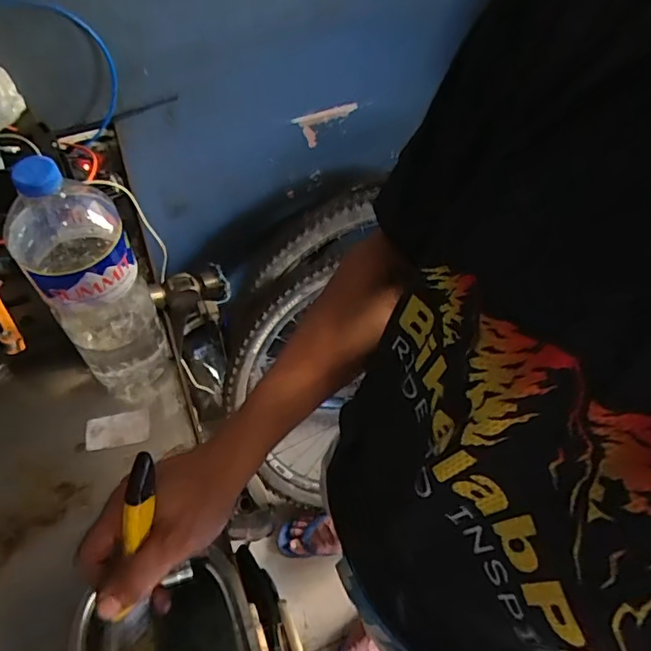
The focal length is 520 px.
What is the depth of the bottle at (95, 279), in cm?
50.1
